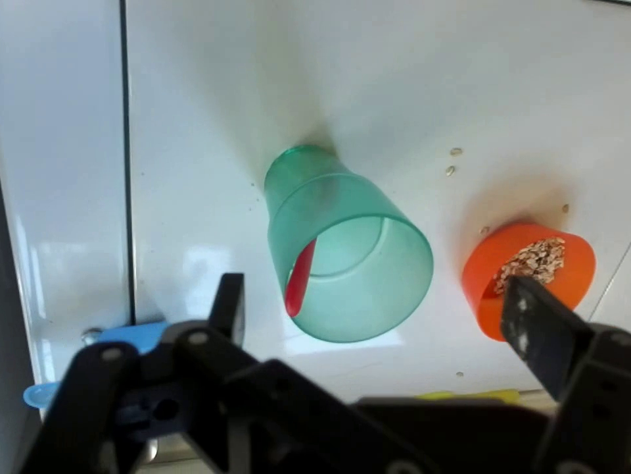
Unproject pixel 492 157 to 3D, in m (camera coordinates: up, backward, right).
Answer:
(0.069, -0.426, 0.151)

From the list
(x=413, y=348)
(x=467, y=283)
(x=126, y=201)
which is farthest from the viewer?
(x=413, y=348)

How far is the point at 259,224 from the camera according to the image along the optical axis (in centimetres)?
39.8

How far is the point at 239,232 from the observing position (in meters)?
0.396

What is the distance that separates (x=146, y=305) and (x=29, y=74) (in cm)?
20.2

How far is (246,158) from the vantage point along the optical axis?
14.38 inches

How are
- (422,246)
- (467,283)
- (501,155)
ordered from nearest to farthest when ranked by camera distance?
(422,246) → (501,155) → (467,283)

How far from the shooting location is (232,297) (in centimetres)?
13.6

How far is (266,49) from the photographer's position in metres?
0.330

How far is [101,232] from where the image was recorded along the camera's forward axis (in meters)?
0.365

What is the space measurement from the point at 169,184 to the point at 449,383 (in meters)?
0.404

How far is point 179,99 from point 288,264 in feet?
0.504

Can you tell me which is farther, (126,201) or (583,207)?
(583,207)

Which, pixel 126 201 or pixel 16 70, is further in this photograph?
pixel 126 201

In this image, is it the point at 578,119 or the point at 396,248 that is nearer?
the point at 396,248

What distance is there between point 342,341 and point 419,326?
240mm

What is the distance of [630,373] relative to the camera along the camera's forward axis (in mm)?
100

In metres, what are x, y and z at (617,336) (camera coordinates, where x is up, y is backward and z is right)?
(-0.024, -0.121, 0.072)

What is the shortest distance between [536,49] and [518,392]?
421 mm

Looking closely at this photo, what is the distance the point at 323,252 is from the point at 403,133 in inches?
4.83

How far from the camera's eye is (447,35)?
0.362m

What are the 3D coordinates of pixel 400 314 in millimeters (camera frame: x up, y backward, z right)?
(-47, -295, 51)

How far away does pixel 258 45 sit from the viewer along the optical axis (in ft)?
1.074
